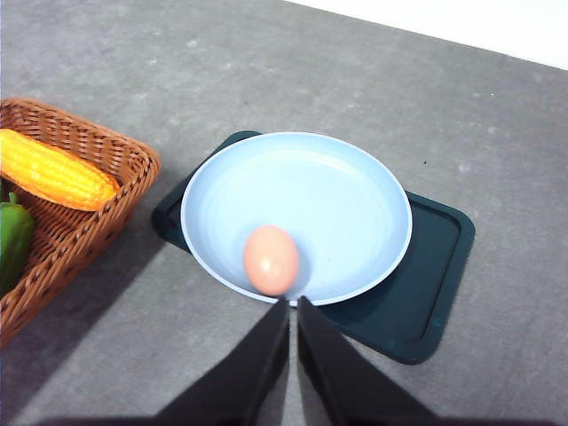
Operator: What is the distance between the camera and the pinkish-brown egg at pixel (271,259) in meters?
Robot: 0.297 m
Operator: Distance between the light blue plate at pixel (355,195) and point (556,43) please
Use meters.
Robot: 0.422 m
Operator: Which is closest to the camera between the black tray at pixel (426,293) and the light blue plate at pixel (355,195)?
Robot: The black tray
Operator: What's the z-distance of point (88,108) from the camera in meters?
Robot: 0.481 m
Operator: For my depth test, please say which of point (348,375) and point (556,43) is the farther object.
Robot: Point (556,43)
Operator: Which is the far one, point (230,220) or point (233,338)?
Robot: Point (230,220)
